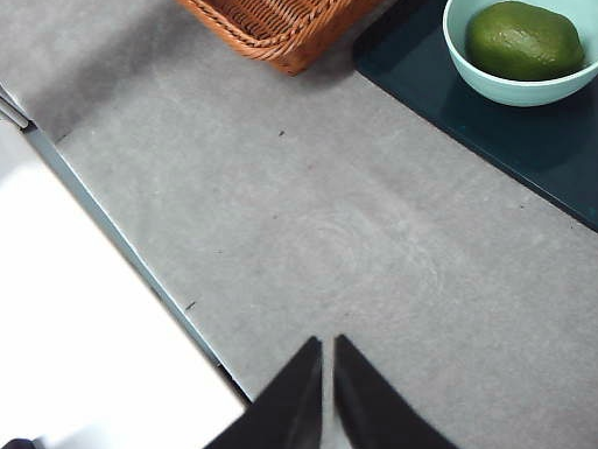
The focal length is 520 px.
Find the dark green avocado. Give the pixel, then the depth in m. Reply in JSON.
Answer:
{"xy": [522, 41], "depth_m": 0.354}

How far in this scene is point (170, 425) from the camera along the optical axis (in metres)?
0.361

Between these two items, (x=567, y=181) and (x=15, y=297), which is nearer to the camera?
(x=567, y=181)

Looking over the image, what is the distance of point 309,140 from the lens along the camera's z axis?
16.86 inches

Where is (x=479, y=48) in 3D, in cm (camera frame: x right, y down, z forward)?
(13.0, -12.7, 37.4)

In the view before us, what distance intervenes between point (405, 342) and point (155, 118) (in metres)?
0.297

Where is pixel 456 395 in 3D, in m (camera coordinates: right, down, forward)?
(0.098, 0.106, 0.322)

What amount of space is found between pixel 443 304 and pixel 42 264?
0.322 meters

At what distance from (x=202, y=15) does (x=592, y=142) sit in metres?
0.314

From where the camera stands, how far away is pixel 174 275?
0.409 meters

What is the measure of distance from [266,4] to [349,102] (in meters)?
0.140

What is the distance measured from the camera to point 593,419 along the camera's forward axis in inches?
11.71

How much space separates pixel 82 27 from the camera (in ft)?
1.833

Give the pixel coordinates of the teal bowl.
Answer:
(469,61)

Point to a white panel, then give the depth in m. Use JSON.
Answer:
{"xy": [71, 356], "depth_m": 0.402}

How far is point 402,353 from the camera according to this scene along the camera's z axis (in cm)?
34.0

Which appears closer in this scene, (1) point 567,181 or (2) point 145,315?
(1) point 567,181

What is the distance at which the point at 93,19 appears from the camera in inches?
22.04

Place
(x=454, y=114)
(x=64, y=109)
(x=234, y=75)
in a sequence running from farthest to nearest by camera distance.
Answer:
(x=64, y=109) → (x=234, y=75) → (x=454, y=114)

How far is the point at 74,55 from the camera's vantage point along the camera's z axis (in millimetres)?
543
